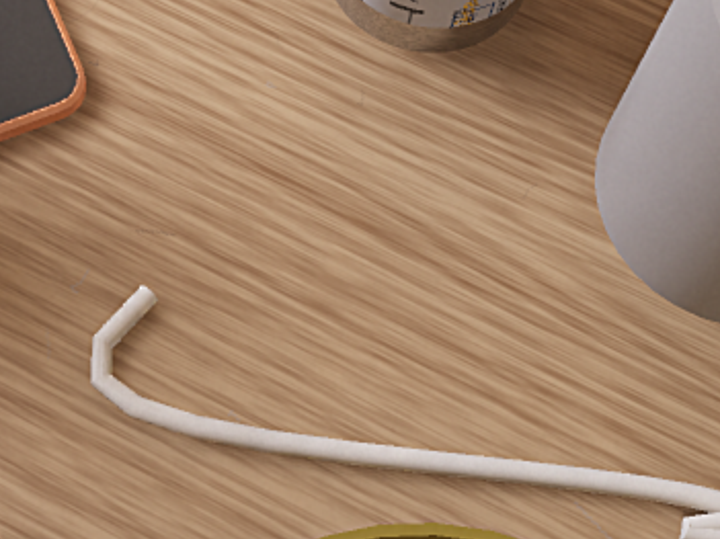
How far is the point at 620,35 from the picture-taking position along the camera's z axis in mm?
497

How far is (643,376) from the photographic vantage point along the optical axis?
460 millimetres

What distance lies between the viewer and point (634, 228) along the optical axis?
17.90 inches

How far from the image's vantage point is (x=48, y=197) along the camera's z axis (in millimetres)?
462

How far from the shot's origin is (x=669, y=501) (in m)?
0.44

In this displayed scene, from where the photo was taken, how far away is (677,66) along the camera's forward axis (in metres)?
0.40

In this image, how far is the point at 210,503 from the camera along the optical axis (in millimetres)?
436
